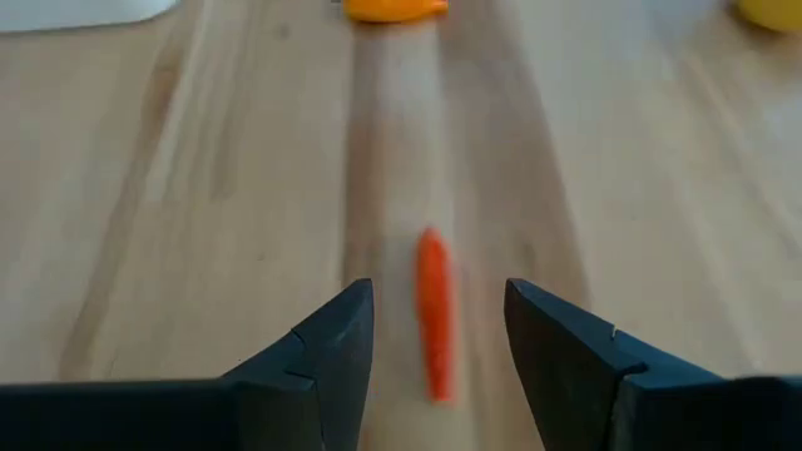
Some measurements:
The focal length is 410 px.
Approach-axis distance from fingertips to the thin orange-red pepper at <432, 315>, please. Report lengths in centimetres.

Measured along the approach axis, the fingertips are short of the thin orange-red pepper at <432, 315> by 1.8 centimetres.

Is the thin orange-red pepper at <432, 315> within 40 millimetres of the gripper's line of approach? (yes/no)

yes

